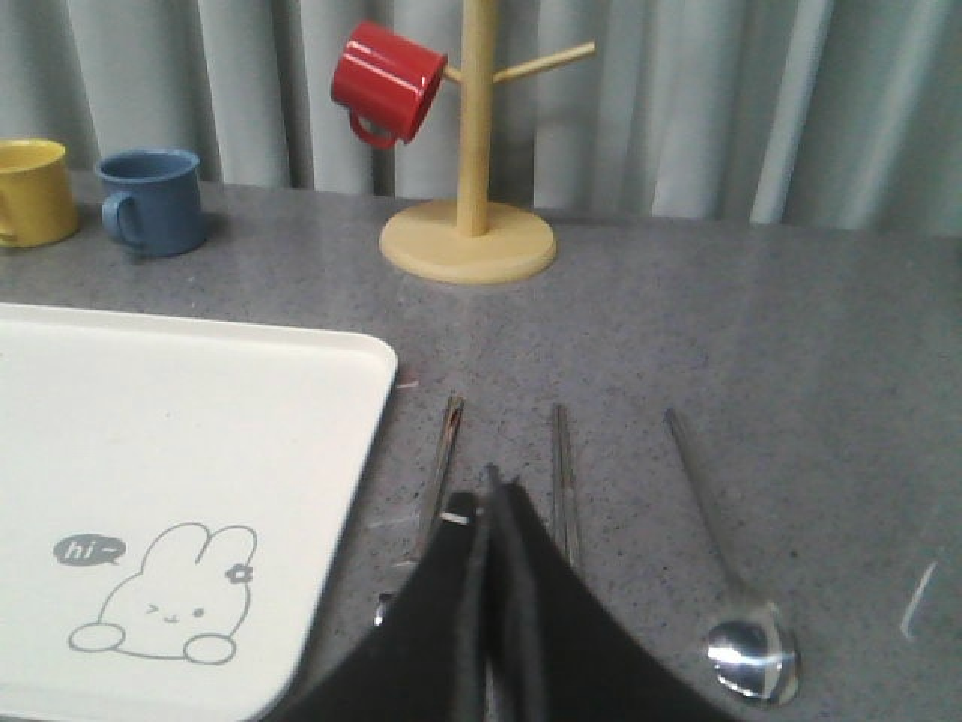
how much left or right till im lined up with the tray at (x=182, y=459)
Answer in centimetres. Digits only. Use signs: + is right.
-15.8
How far does the hand have to reach forward to get level with the tray? Answer in centimetres. Digits only.
24.3
